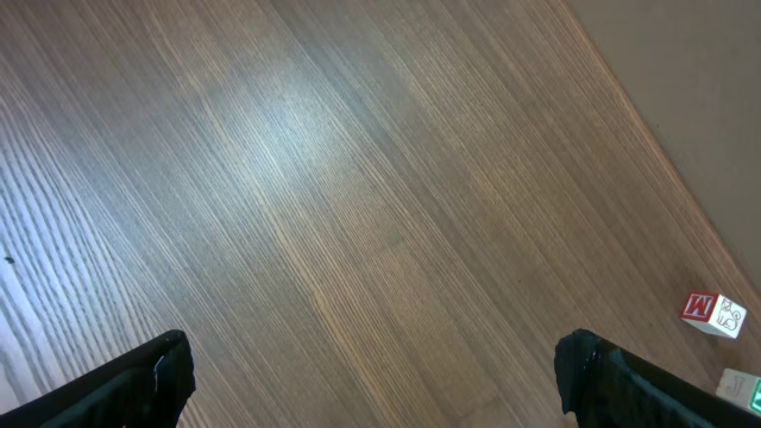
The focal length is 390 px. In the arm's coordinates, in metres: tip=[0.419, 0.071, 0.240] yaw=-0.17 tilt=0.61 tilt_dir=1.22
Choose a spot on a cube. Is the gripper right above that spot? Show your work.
Cube: at (711, 313)
Spot straight below the gripper: (343, 293)
Error right in the image ≈ 0.332 m
Error up in the image ≈ -0.016 m
Image right, in the arm's axes = (cos(yaw), sin(yaw)) = (cos(-0.17), sin(-0.17)) = (0.986, -0.169)
Image up, in the arm's axes = (-sin(yaw), cos(yaw)) = (0.169, 0.986)
Move = error right × image right + error up × image up = 0.332 × (0.986, -0.169) + (-0.016) × (0.169, 0.986) = (0.325, -0.072) m
New position = tip + move = (0.419, 0.071) + (0.325, -0.072) = (0.744, -0.001) m
Length of the move = √(0.325² + (-0.072)²) = 0.333 m
Lined up (within 0.02 m)? 0.333 ≥ 0.02, so no
